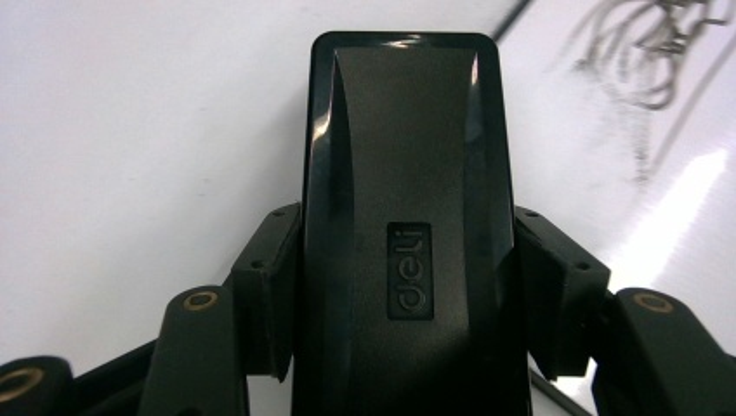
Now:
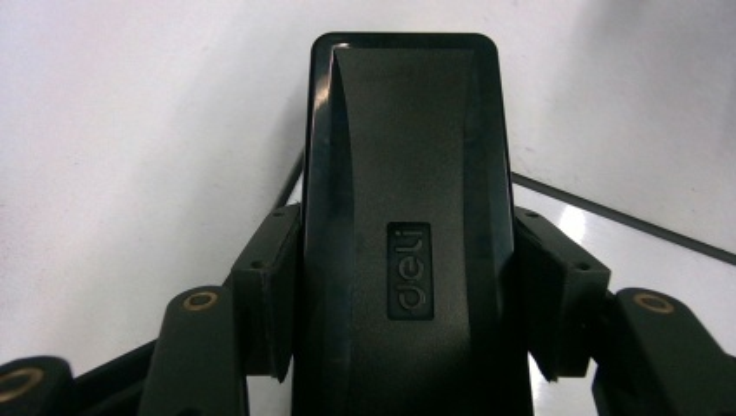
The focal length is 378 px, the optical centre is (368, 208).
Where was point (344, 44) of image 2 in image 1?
moved
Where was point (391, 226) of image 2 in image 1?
moved
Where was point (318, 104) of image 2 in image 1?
moved
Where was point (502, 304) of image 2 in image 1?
on the gripper
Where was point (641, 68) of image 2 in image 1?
out of view
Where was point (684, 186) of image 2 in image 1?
out of view
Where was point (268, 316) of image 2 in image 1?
on the gripper
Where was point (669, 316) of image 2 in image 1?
on the gripper
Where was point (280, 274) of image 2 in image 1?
on the gripper
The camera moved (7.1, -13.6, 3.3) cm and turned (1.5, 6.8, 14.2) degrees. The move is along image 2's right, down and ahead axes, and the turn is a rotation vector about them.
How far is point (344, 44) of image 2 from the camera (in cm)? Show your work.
Match in image 1: it moved, so can't triangulate
Estimated depth ≈ 9.1 cm
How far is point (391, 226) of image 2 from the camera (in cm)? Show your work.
Match in image 1: it moved, so can't triangulate
Estimated depth ≈ 8.1 cm
